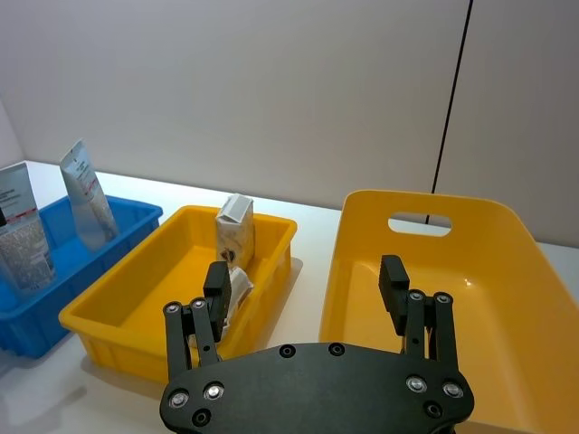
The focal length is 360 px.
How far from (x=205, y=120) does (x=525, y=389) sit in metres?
0.62

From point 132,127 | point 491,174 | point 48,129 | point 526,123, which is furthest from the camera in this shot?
point 48,129

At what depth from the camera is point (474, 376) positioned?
0.37m

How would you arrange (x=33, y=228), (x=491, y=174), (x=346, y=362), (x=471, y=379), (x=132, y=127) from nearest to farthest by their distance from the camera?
(x=346, y=362) → (x=471, y=379) → (x=33, y=228) → (x=491, y=174) → (x=132, y=127)

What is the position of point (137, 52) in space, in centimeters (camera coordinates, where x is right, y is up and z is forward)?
(-27.9, 29.7, 63.9)

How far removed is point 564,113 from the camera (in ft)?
1.58

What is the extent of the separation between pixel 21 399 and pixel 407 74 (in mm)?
612

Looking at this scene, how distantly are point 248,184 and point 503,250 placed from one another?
45.6 centimetres

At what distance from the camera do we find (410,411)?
9.8 centimetres

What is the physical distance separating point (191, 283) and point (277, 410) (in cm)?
41.0

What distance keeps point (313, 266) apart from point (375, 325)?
5.21 inches

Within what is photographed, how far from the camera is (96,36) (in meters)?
0.64

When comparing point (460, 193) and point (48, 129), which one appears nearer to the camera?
point (460, 193)

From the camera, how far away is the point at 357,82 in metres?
0.55

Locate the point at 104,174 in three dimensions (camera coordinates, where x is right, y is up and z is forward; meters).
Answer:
(-0.416, 0.093, 0.787)

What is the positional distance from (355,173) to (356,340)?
313 mm

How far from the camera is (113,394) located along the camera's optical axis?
0.35 metres

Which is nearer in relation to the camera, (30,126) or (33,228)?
(33,228)

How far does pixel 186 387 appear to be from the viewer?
0.357ft

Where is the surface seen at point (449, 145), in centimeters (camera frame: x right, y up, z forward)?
(24.7, 11.2, 55.4)

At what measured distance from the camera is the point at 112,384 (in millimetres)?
359

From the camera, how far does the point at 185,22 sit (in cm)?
58.5

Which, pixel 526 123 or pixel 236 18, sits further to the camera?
pixel 236 18
